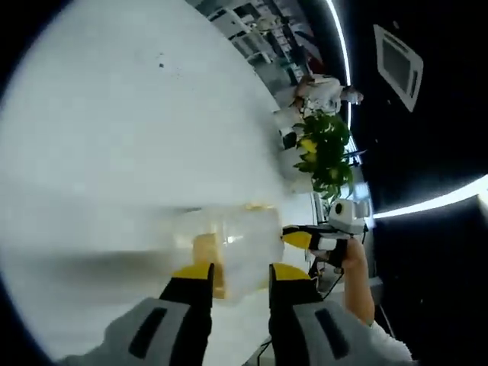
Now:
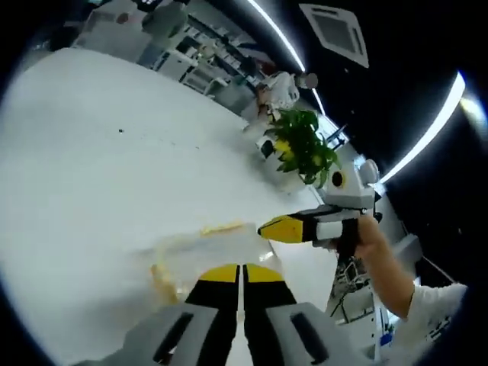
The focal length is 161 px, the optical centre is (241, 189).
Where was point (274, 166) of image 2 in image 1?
[291, 160]
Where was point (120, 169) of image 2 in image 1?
[145, 107]
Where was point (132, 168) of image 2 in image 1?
[158, 109]
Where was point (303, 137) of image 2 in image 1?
[329, 146]
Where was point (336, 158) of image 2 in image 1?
[351, 180]
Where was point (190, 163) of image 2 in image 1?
[218, 126]
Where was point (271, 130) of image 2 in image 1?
[300, 125]
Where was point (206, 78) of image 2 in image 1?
[252, 47]
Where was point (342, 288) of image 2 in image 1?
hidden
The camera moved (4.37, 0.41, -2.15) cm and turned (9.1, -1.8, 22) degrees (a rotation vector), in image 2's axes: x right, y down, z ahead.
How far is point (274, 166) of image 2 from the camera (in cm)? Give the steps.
Match in image 1: (291, 160)
Lens distortion: small
Corrected for the turn = (291, 160) rotated by (-9.1, 1.8, -22) degrees = (286, 168)
Parallax in x = 286 - 274 = 12 px
Pixels from centre = 286 - 241 = 45 px
Depth = (focal length · move right - pixels from centre · move ahead) / parallax = (161 · 4.37 - 45 · (-2.15)) / 12 = (703.57 - (-96.75)) / 12 = 800.32 / 12 = 66.7 cm
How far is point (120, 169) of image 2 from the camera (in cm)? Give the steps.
Match in image 1: (145, 107)
Lens distortion: too large to triangulate
Estimated depth ≈ 20.3 cm
